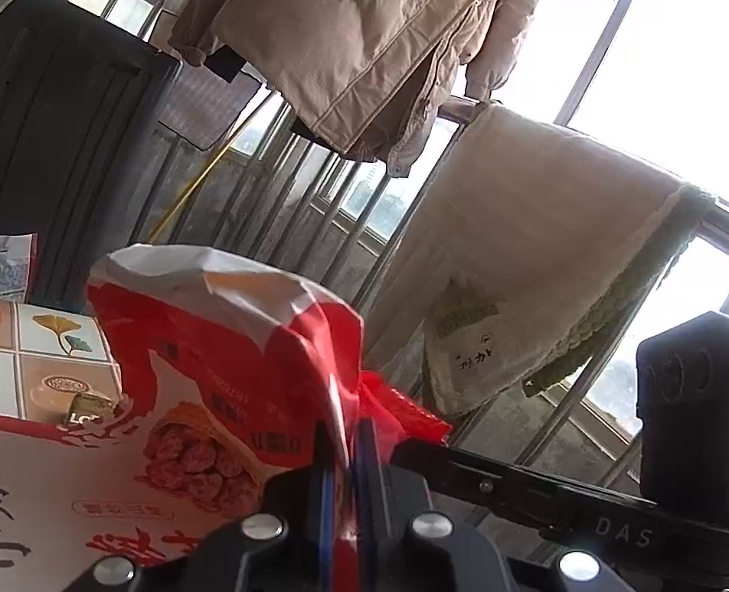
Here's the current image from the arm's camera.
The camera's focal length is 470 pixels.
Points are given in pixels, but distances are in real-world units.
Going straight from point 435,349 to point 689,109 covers 887mm.
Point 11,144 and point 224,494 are 976mm apart.
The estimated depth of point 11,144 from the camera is 730mm.
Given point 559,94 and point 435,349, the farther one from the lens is point 559,94.
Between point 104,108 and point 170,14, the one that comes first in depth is point 104,108.
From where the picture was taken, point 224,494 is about 138mm away.
